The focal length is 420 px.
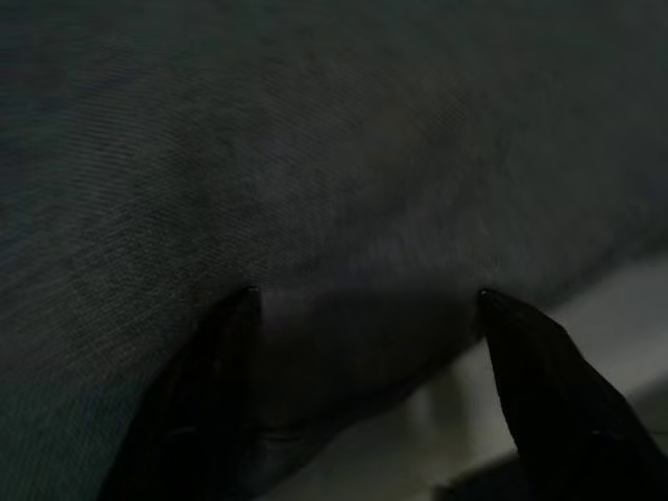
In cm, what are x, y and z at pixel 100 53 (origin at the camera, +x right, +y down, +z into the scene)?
(-4.9, -4.0, 8.9)

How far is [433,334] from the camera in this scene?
0.377 feet

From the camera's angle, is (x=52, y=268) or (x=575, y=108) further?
(x=575, y=108)

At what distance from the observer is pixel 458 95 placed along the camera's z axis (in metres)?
0.110

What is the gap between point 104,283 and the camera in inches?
3.37

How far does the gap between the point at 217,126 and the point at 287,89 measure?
1.8cm

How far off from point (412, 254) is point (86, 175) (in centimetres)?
7.6

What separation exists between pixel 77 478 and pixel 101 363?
0.023 m

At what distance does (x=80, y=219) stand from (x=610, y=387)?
0.104 m

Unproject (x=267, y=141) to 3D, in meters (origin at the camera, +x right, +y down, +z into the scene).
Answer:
(-0.015, -0.024, 0.096)

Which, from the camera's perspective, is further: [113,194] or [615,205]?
[615,205]

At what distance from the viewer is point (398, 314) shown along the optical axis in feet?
0.365

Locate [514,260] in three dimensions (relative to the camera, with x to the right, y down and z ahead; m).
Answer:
(0.050, 0.004, 0.117)

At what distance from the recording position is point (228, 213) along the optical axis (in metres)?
0.096

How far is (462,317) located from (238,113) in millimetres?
77

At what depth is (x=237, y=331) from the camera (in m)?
0.087

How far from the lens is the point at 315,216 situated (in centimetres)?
10.2

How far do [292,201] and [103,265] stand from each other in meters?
0.042

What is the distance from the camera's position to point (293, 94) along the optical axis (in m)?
0.097

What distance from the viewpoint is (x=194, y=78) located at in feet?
0.301

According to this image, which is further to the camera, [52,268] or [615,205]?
[615,205]
